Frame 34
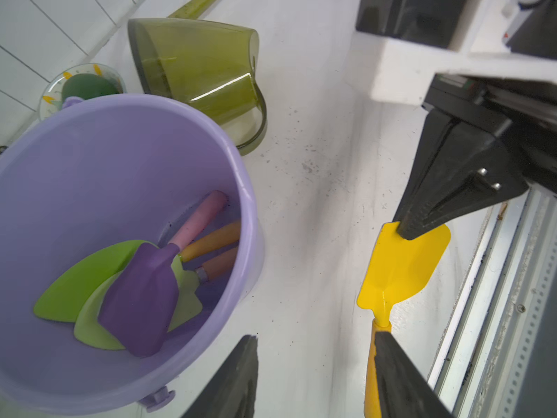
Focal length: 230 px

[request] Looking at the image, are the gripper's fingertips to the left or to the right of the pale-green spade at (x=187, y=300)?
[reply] right
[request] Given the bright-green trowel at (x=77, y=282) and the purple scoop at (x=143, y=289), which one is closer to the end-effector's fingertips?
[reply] purple scoop
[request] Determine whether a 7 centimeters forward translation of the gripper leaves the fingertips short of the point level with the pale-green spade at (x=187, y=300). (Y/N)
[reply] Y
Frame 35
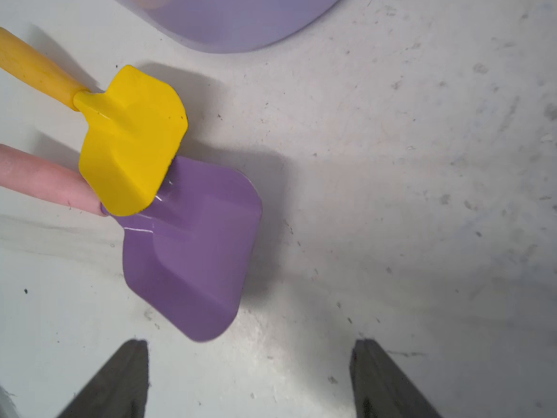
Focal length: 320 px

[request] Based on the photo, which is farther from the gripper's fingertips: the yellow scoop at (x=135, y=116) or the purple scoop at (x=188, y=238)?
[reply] yellow scoop
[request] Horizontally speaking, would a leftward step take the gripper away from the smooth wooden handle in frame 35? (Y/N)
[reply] N
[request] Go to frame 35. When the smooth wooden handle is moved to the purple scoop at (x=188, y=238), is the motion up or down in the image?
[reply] down
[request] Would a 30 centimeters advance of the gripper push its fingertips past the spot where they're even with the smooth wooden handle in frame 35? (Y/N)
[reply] Y
